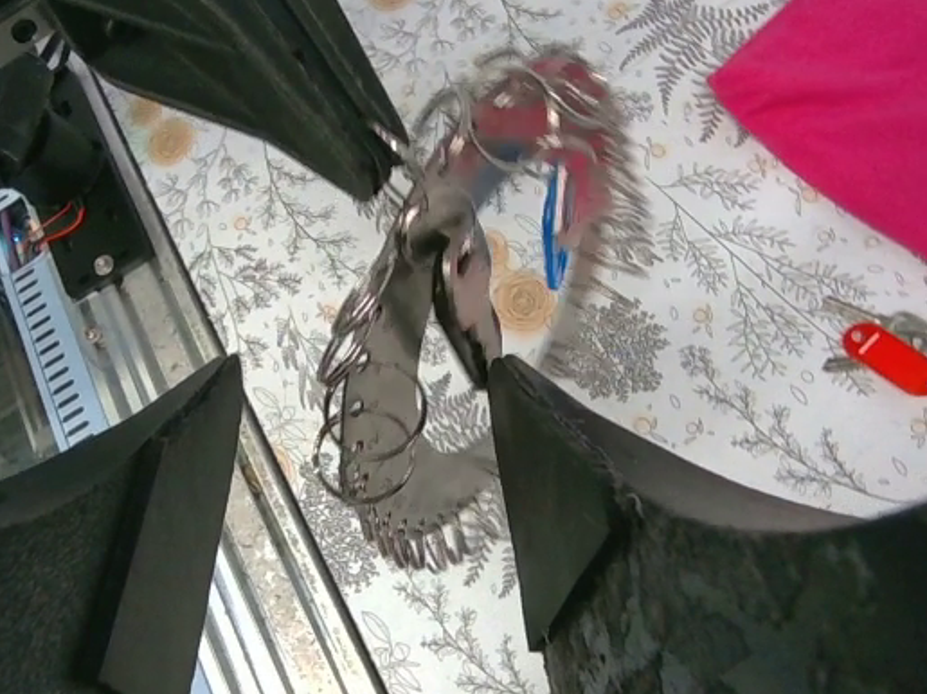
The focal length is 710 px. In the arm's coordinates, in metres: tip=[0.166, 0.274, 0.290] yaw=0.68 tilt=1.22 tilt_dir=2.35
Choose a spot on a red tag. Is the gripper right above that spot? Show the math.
Red tag: pixel (870, 344)
Going straight down, the gripper lands at: (366, 369)
Gap right in the image ≈ 0.201 m
Gap up in the image ≈ 0.059 m
Image right, in the arm's axes = (cos(yaw), sin(yaw)) = (cos(0.68), sin(0.68)) = (0.778, 0.629)
Image up, in the arm's axes = (-sin(yaw), cos(yaw)) = (-0.629, 0.778)
Move = gap right × image right + gap up × image up = 0.201 × (0.778, 0.629) + 0.059 × (-0.629, 0.778) = (0.119, 0.172) m
New position = tip + move = (0.166, 0.274) + (0.119, 0.172) = (0.285, 0.446) m
Distance to move = √(0.119² + 0.172²) = 0.209 m
Lined up (within 0.02 m)? 0.209 ≥ 0.02, so no
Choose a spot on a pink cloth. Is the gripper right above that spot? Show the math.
Pink cloth: pixel (834, 85)
Going straight down, the gripper lands at: (366, 369)
Gap right in the image ≈ 0.206 m
Gap up in the image ≈ 0.207 m
Image right, in the arm's axes = (cos(yaw), sin(yaw)) = (cos(0.68), sin(0.68)) = (0.778, 0.629)
Image up, in the arm's axes = (-sin(yaw), cos(yaw)) = (-0.629, 0.778)
Move = gap right × image right + gap up × image up = 0.206 × (0.778, 0.629) + 0.207 × (-0.629, 0.778) = (0.030, 0.291) m
New position = tip + move = (0.166, 0.274) + (0.030, 0.291) = (0.196, 0.565) m
Distance to move = √(0.030² + 0.291²) = 0.293 m
Lined up (within 0.02 m)? 0.293 ≥ 0.02, so no
